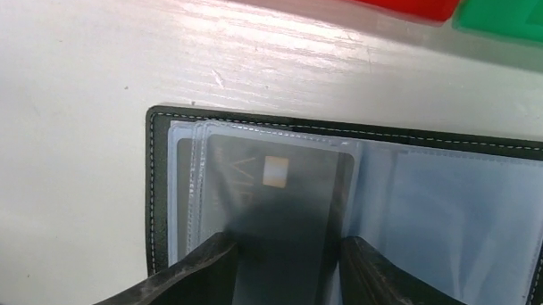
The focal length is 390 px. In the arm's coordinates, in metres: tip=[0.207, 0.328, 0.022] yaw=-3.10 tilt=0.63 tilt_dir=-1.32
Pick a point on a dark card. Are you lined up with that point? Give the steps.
Dark card: at (280, 185)
Spot straight below the gripper: (287, 244)
Error right in the picture ≈ -0.003 m
Error up in the picture ≈ 0.023 m
Picture right, in the arm's axes = (cos(yaw), sin(yaw)) = (cos(-3.10), sin(-3.10)) = (-0.999, -0.042)
Picture up, in the arm's axes = (-sin(yaw), cos(yaw)) = (0.042, -0.999)
Move = error right × picture right + error up × picture up = -0.003 × (-0.999, -0.042) + 0.023 × (0.042, -0.999) = (0.004, -0.023) m
Target = tip + move = (0.207, 0.328) + (0.004, -0.023) = (0.211, 0.305) m
Distance to move = √(0.004² + (-0.023)²) = 0.023 m
Lined up (within 0.02 m)? 0.023 ≥ 0.02, so no
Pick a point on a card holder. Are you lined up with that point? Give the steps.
Card holder: at (471, 217)
Spot straight below the gripper: (287, 244)
Error right in the picture ≈ 0.068 m
Error up in the picture ≈ 0.012 m
Picture right, in the arm's axes = (cos(yaw), sin(yaw)) = (cos(-3.10), sin(-3.10)) = (-0.999, -0.042)
Picture up, in the arm's axes = (-sin(yaw), cos(yaw)) = (0.042, -0.999)
Move = error right × picture right + error up × picture up = 0.068 × (-0.999, -0.042) + 0.012 × (0.042, -0.999) = (-0.067, -0.015) m
Target = tip + move = (0.207, 0.328) + (-0.067, -0.015) = (0.140, 0.313) m
Distance to move = √((-0.067)² + (-0.015)²) = 0.069 m
Lined up (within 0.02 m)? 0.069 ≥ 0.02, so no
